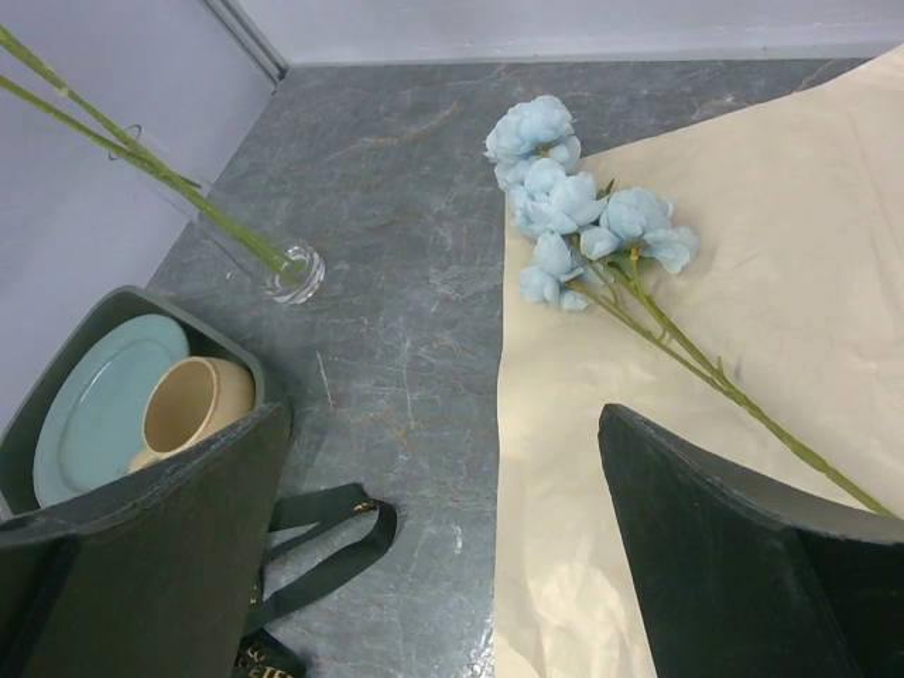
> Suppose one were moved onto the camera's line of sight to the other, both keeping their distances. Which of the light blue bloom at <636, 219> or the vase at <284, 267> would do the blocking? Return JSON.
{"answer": "the light blue bloom"}
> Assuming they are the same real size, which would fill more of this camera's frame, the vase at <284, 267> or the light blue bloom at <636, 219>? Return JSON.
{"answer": "the light blue bloom"}
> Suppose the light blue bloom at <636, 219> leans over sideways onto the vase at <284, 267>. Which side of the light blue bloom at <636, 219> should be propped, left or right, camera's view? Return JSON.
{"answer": "left"}
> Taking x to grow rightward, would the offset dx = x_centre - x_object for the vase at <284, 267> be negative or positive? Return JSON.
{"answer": "positive"}
